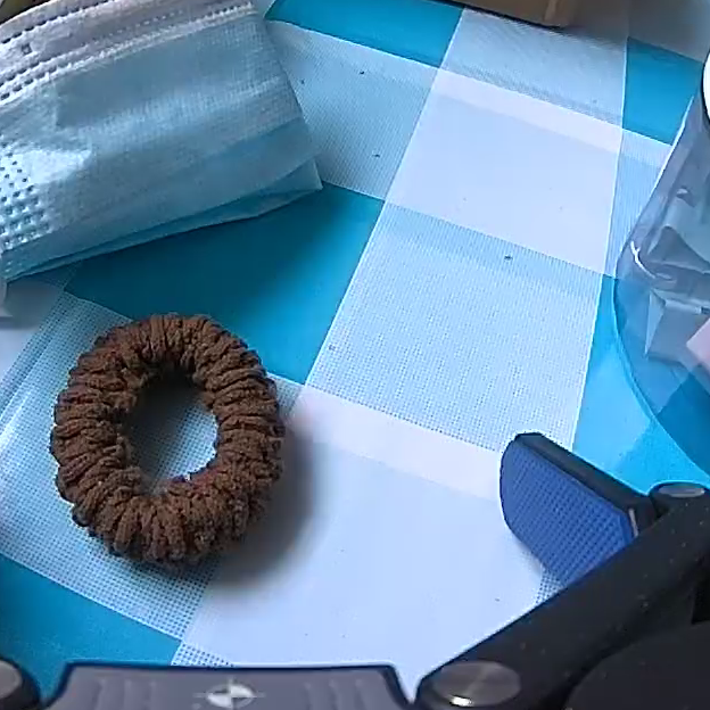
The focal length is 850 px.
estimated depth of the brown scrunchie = 13.3cm
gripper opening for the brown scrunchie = 4.0cm
